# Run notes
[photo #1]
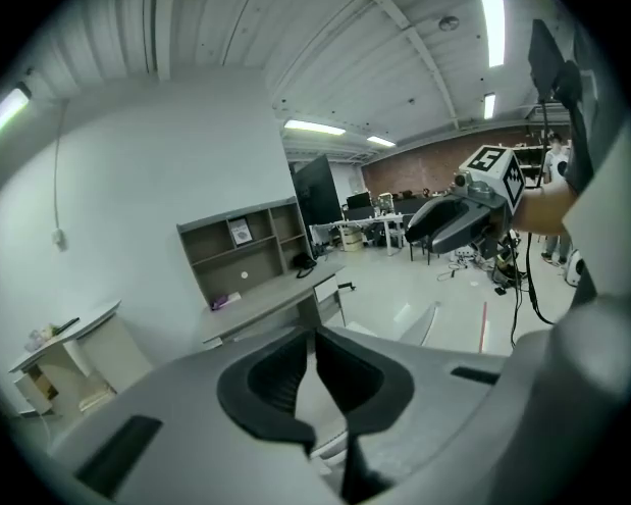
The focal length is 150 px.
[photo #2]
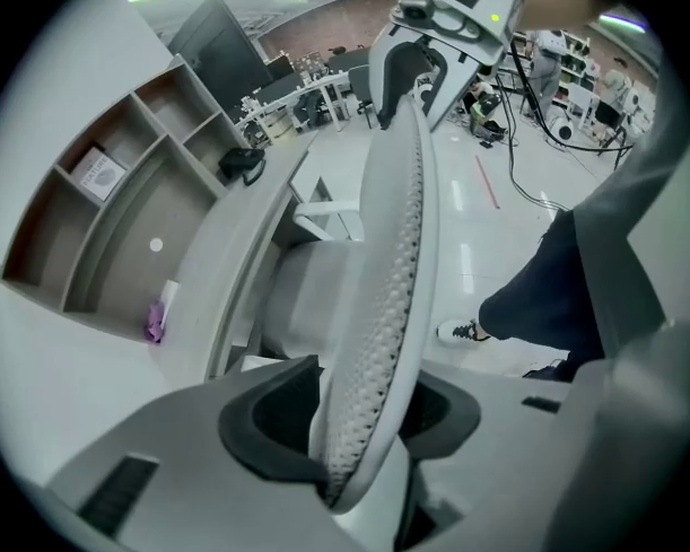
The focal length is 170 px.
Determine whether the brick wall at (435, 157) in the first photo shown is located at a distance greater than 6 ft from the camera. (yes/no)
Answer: yes
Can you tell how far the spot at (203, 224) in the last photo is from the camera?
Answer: The estimated depth of the spot at (203, 224) in the last photo from the camera is 2 ft.
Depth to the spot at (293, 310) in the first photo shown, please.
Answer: Seen from the camera, the spot at (293, 310) in the first photo shown lies at a depth of 4 ft.
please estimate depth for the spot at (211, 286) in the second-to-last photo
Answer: The z-distance from the camera to the spot at (211, 286) in the second-to-last photo is 3 ft.
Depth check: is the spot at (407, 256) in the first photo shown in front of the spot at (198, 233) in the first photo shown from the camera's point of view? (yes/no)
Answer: no
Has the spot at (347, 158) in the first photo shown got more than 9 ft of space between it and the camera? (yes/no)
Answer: yes
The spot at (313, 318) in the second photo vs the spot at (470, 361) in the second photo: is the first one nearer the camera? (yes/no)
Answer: yes
